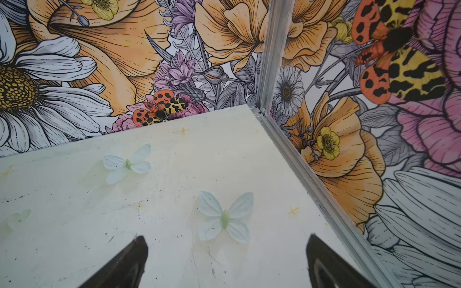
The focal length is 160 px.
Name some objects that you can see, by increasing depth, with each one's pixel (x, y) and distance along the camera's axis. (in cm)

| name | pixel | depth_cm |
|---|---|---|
| white butterfly | [219, 219] | 27.9 |
| white butterfly | [119, 166] | 34.9 |

